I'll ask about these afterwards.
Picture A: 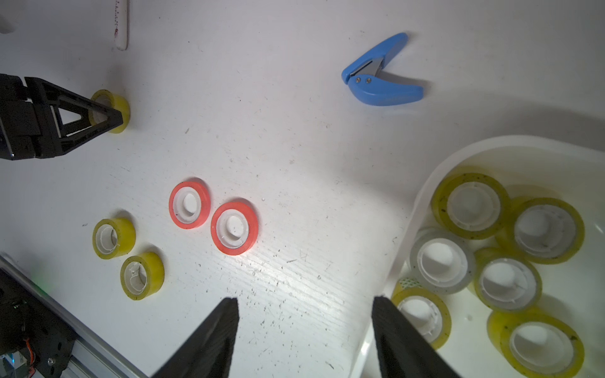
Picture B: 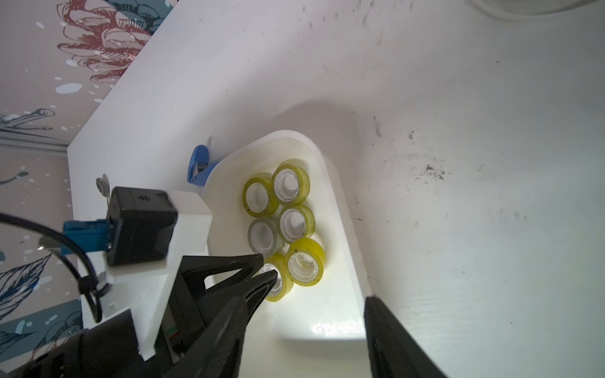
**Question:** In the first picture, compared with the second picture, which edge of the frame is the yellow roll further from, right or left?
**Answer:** Right.

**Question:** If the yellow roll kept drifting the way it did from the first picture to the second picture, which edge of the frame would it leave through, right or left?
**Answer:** Right.

